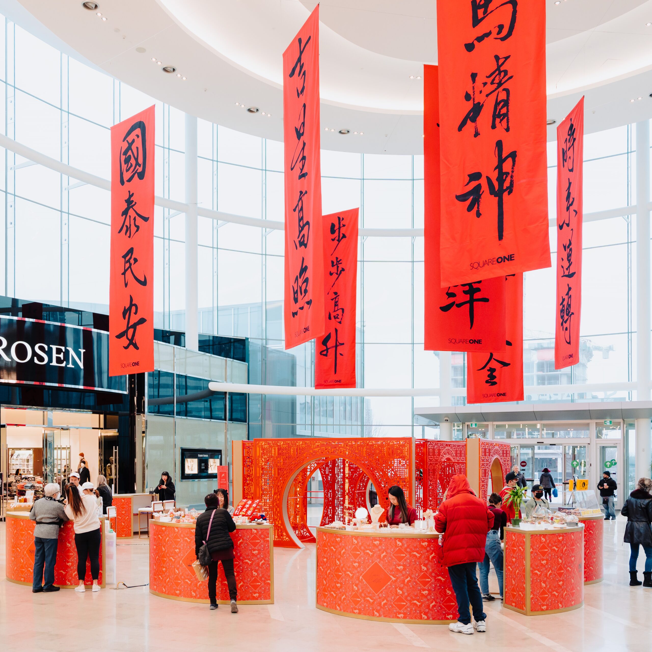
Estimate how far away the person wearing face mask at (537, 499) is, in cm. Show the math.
Opposite edges: (538, 484), (528, 518)
True span ~ 41.9 cm
Span in the image = sqrt((538 - 528)**2 + (518 - 484)**2) = 35 px
Focal length ~ 720 px
Distance from the camera = focal length * true span / span in the image = 720 * 41.9 / 35 = 861.9 cm
